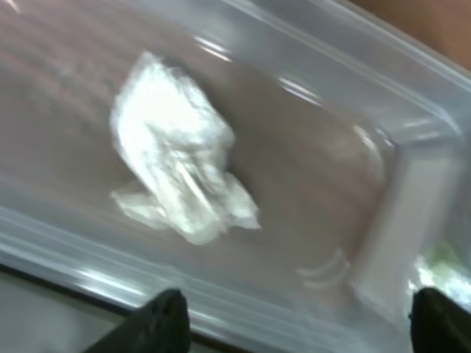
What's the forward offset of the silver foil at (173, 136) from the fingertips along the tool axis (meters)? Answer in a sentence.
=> The forward distance from the fingertips along the gripper's pointing direction to the silver foil at (173, 136) is 0.12m.
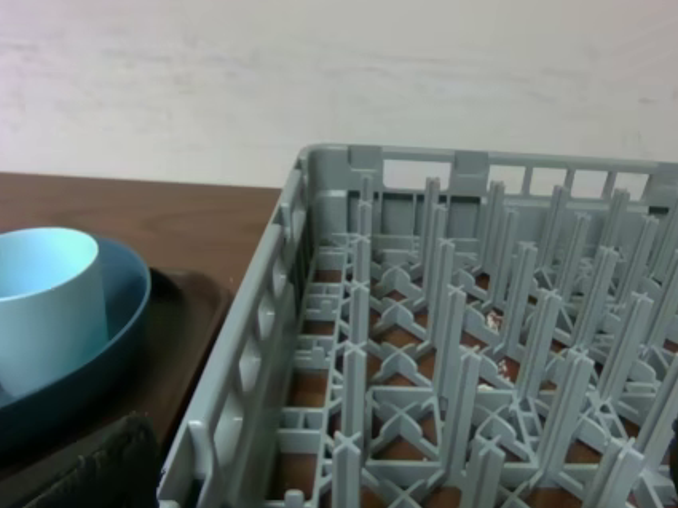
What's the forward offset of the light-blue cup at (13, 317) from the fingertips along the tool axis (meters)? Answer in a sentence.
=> The forward distance from the fingertips along the gripper's pointing direction to the light-blue cup at (13, 317) is 0.15m.
